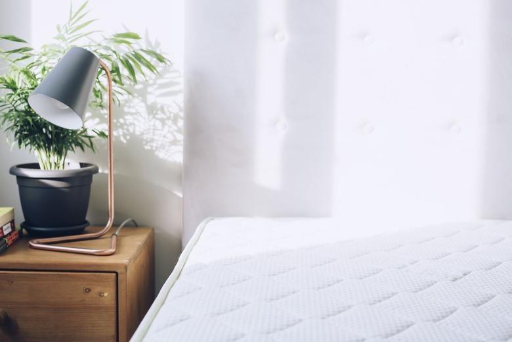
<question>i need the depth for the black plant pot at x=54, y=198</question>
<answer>5.5 feet</answer>
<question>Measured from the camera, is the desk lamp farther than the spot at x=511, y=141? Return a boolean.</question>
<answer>false</answer>
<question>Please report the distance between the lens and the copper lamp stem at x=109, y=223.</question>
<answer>5.5 feet</answer>
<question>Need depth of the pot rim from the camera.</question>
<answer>5.4 feet</answer>
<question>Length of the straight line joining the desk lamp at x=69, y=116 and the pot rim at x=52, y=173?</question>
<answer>0.5 feet</answer>
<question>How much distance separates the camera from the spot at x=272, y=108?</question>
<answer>6.0 feet</answer>
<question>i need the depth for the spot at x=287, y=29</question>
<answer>6.0 feet</answer>
